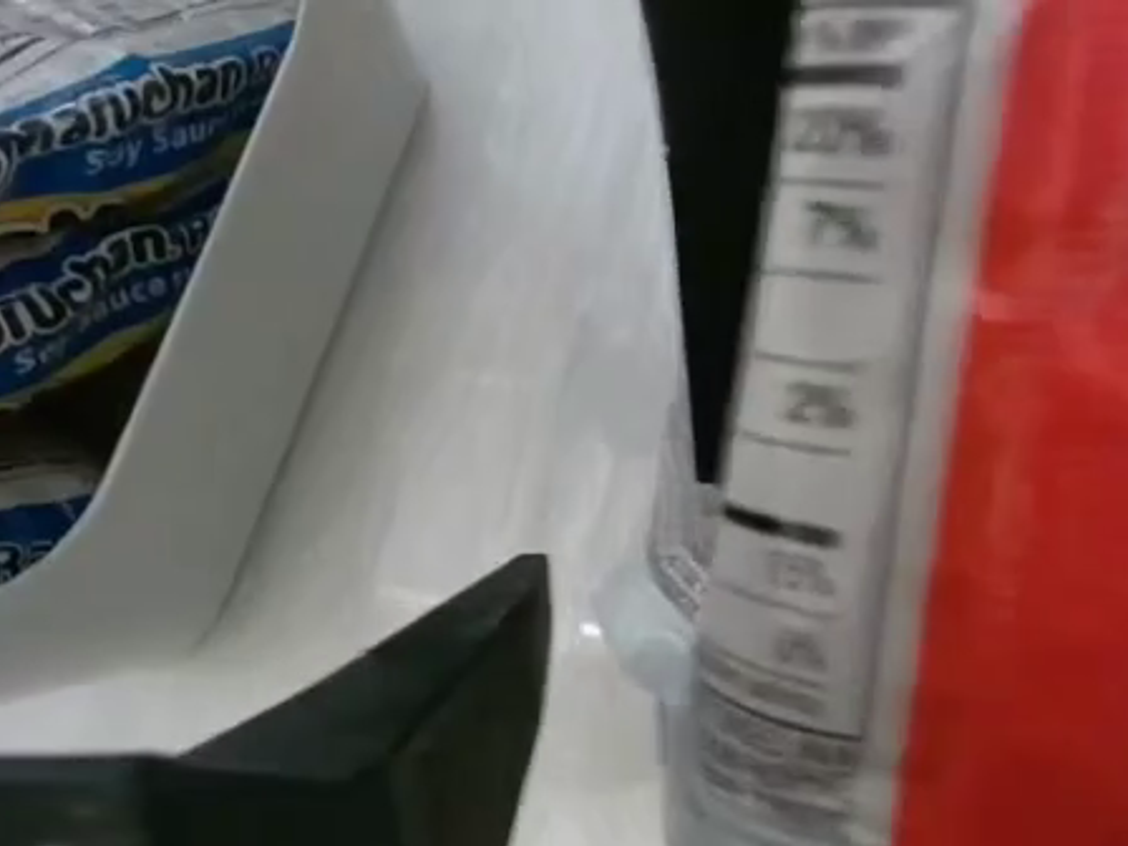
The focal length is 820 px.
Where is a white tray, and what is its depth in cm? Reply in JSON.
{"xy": [114, 605], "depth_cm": 15.4}
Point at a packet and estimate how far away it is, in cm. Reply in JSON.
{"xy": [46, 109], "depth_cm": 13.6}
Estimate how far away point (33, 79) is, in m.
0.138
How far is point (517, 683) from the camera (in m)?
0.090
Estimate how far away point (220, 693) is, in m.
0.193
